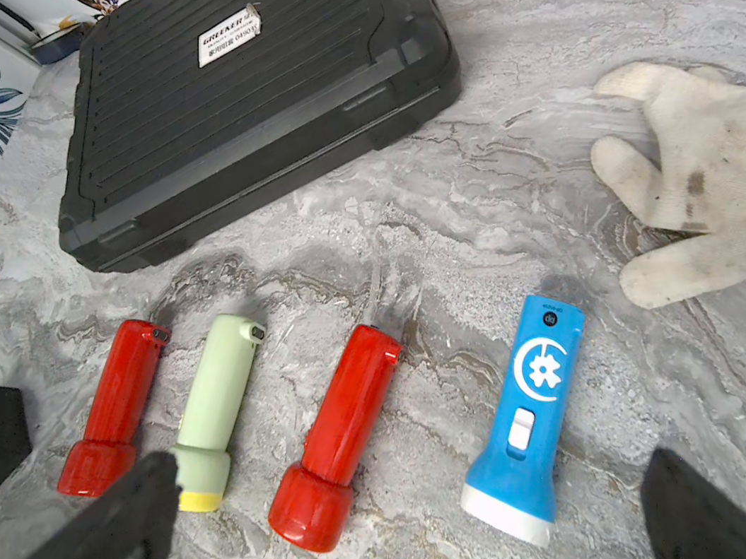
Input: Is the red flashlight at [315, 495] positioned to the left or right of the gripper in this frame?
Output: The answer is left.
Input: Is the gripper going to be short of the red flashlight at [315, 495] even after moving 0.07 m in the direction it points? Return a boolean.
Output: true
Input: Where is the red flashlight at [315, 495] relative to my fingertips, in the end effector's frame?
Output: Move the gripper 0.060 m left, 0.178 m down and 0.117 m forward.
